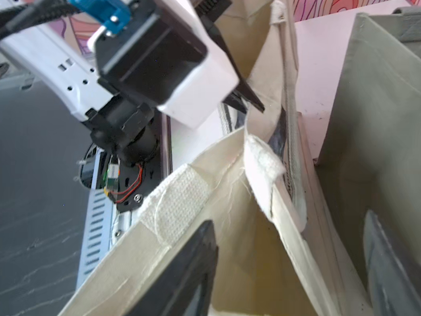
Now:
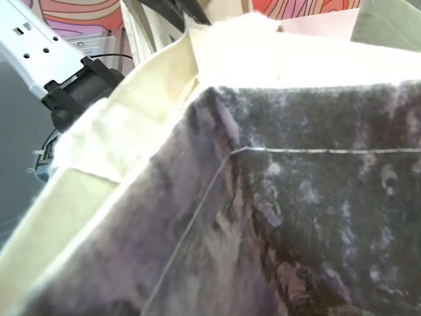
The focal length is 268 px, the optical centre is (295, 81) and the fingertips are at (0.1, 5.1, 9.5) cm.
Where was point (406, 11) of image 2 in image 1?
[388, 42]
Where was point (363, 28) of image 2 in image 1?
[354, 52]
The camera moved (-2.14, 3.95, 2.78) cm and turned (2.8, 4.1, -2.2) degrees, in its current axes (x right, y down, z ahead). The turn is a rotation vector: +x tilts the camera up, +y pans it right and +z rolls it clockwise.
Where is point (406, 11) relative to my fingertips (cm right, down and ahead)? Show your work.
Same point in image 1: (388, 42)
Lens distortion: small
Without the rotation = (388, 42) rotated by (-2.8, -4.1, 2.2) degrees = (368, 59)
Disparity in y = 59 − 11 = 48 px
Pixels from centre = 59 − 81 = -22 px
Depth = (focal length × move down − pixels from centre × move ahead) / disparity = (268 × 3.95 − (-22) × 2.78) / 48 = (1058.6 − (-61.16)) / 48 = 1119.76 / 48 = 23.3 cm
Right of the camera ≈ 9.7 cm
Down from the camera ≈ -5.7 cm
Offset = (right, down, depth) − fingertips = (9.7, -5.7, 23.3) − (0.1, 5.1, 9.5) = (9.6, -10.8, 13.8) cm
Between the fingers? no
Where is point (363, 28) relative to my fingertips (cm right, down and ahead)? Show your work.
Same point in image 1: (354, 52)
Lens distortion: small
Without the rotation = (354, 52) rotated by (-2.8, -4.1, 2.2) degrees = (335, 67)
Disparity in y = 67 − 28 = 39 px
Pixels from centre = 67 − 81 = -14 px
Depth = (focal length × move down − pixels from centre × move ahead) / disparity = (268 × 3.95 − (-14) × 2.78) / 39 = (1058.6 − (-38.92)) / 39 = 1097.52 / 39 = 28.1 cm
Right of the camera ≈ 7.2 cm
Down from the camera ≈ -5.3 cm
Offset = (right, down, depth) − fingertips = (7.2, -5.3, 28.1) − (0.1, 5.1, 9.5) = (7.1, -10.4, 18.6) cm
Between the fingers? no
